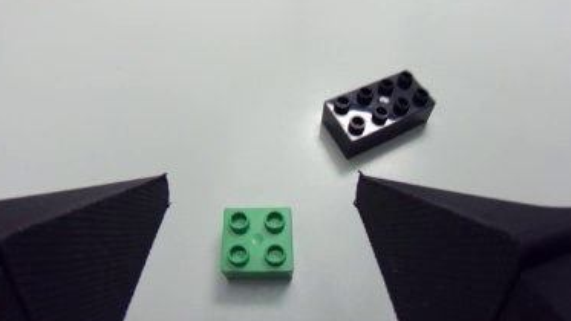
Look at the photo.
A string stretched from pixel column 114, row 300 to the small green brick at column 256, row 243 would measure 80 millimetres.
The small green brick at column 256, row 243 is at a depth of 153 millimetres.
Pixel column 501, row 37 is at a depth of 258 millimetres.
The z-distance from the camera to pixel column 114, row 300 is 79 millimetres.
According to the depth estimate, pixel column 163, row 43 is 249 millimetres from the camera.
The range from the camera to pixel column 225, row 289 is 160 millimetres.
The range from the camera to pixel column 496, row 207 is 65 millimetres.
